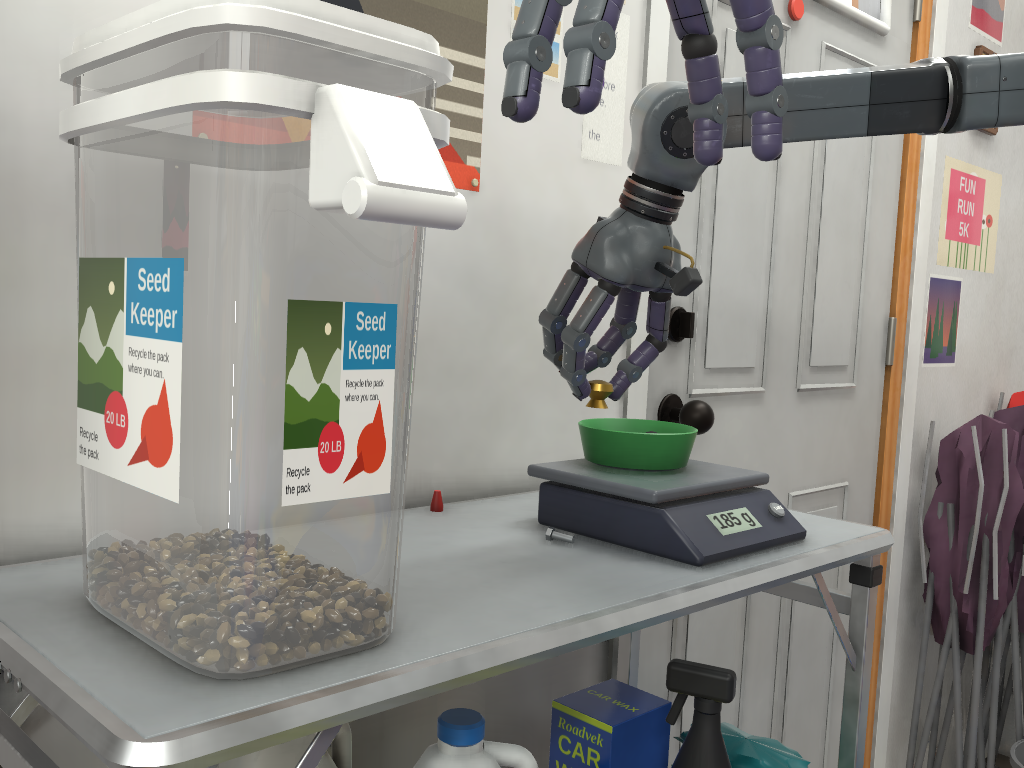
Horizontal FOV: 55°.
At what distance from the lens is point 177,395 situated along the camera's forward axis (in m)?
0.616

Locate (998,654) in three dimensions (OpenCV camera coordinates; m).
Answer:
(1.084, 0.602, 2.175)

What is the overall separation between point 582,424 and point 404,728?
0.443m

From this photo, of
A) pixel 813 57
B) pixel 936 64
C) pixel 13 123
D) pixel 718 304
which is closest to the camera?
pixel 13 123

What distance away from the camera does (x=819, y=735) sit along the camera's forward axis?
6.514ft

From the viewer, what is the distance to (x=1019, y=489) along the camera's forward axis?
6.912 feet

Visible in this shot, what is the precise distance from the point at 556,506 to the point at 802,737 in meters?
1.145

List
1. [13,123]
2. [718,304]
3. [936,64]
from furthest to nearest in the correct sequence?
[718,304] → [936,64] → [13,123]

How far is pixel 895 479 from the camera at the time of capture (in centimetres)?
209.8

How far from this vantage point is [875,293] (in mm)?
1986

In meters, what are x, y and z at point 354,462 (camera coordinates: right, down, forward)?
(-0.105, 0.052, 0.650)

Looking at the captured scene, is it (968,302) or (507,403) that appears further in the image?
(968,302)

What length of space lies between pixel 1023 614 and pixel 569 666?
1388 millimetres

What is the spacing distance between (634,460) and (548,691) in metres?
0.473

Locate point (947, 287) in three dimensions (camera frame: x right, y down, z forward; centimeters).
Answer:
(99.5, -22.0, 223.1)

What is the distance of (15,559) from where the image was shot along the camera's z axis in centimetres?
87.0

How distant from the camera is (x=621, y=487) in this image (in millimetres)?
1015

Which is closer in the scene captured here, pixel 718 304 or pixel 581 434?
pixel 581 434

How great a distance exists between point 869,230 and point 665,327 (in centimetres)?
111.8

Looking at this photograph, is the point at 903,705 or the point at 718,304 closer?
the point at 718,304

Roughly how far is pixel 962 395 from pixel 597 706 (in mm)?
1538

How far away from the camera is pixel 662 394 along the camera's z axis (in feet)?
4.973

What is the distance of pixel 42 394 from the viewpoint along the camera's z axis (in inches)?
34.38
